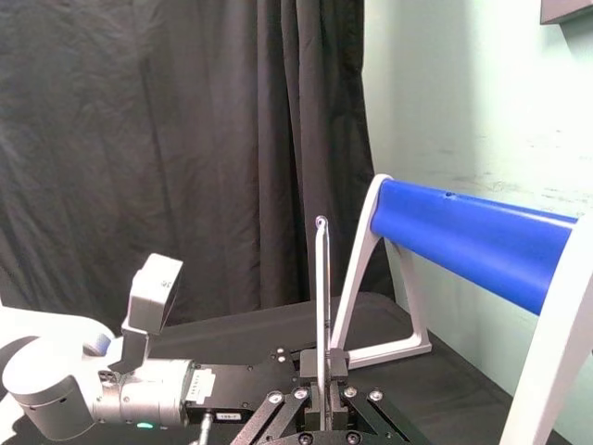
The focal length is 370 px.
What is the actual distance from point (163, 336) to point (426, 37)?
3.066ft

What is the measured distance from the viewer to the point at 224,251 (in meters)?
1.17

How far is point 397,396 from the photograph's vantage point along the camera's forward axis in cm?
46.7

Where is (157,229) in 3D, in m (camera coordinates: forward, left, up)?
(1.196, 0.470, -0.004)

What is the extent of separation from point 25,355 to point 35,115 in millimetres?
1141

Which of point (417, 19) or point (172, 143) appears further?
point (172, 143)

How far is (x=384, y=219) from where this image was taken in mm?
454

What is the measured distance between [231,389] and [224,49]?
100.3 cm

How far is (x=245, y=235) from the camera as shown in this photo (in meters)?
1.11

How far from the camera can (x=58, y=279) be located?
4.141 ft

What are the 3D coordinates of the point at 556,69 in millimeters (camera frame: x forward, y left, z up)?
(618, -438, 272)

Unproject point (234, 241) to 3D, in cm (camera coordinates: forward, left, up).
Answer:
(113.3, 20.2, -4.1)

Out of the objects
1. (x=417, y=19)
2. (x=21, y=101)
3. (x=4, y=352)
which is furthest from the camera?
(x=21, y=101)

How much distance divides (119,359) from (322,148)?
0.69 metres

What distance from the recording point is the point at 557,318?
0.742ft

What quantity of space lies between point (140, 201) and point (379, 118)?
840 mm

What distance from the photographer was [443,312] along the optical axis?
1042 millimetres

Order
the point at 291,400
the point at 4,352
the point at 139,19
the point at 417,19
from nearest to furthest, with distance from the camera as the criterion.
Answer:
the point at 291,400 → the point at 4,352 → the point at 417,19 → the point at 139,19

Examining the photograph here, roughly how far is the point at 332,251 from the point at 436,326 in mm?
426

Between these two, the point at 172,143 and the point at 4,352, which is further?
the point at 172,143

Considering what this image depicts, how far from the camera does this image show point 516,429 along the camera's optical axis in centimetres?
24.2

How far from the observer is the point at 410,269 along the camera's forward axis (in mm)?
516

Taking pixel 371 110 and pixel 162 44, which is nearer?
pixel 162 44
